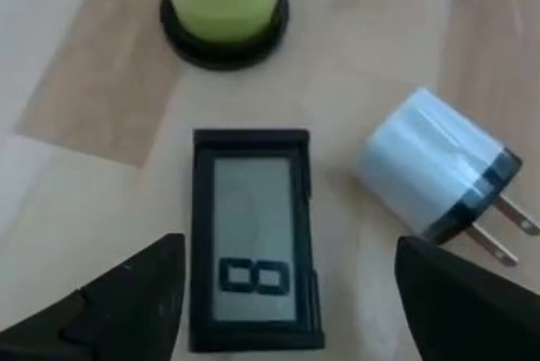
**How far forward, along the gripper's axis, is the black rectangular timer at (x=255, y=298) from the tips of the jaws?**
~0.7 cm

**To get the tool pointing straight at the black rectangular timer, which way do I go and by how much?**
0.9 cm left; 1.7 cm down

